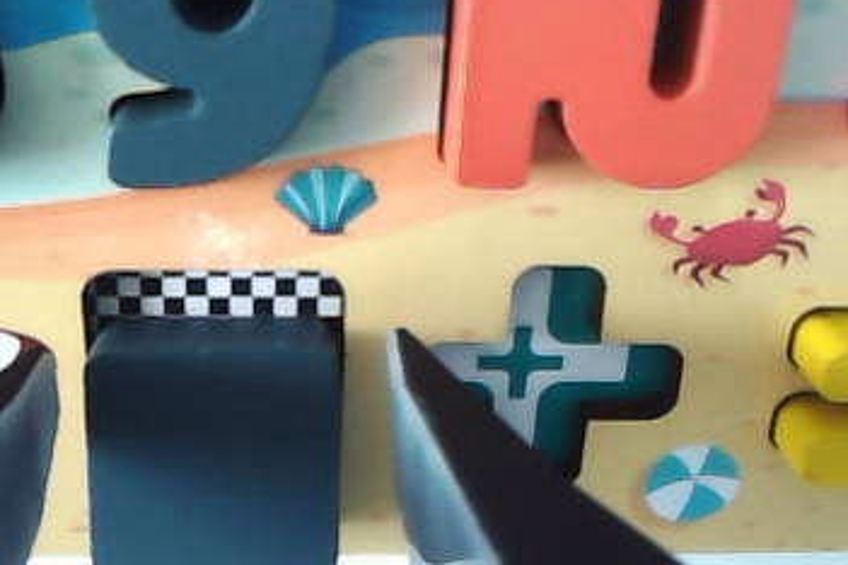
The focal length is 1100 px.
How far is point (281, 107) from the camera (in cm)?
12.6
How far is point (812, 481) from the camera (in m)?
0.147
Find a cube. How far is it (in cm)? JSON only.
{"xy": [211, 447], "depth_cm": 13.9}
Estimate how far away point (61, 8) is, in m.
0.128
